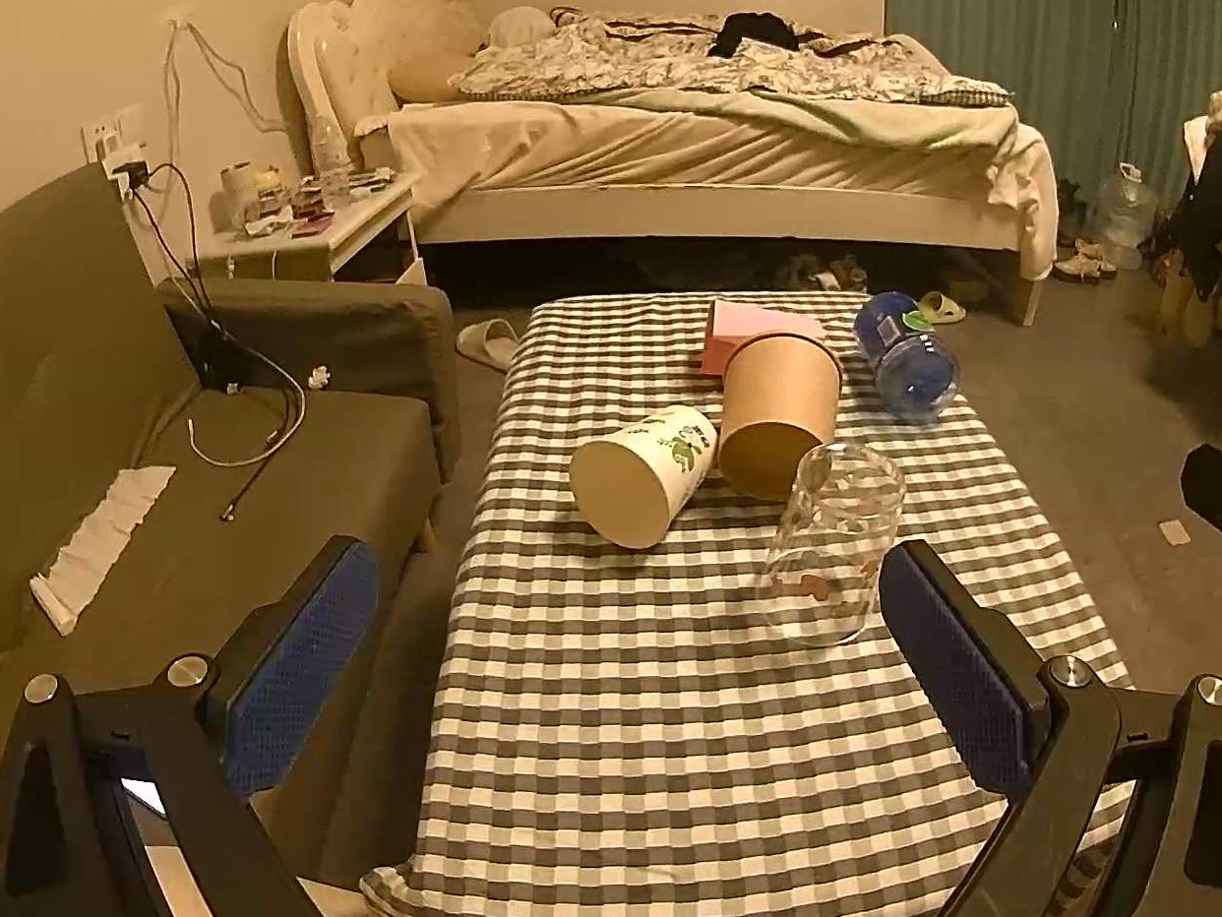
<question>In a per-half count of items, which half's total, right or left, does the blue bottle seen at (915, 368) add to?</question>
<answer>right</answer>
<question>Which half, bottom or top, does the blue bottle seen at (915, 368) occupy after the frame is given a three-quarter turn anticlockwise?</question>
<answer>bottom</answer>
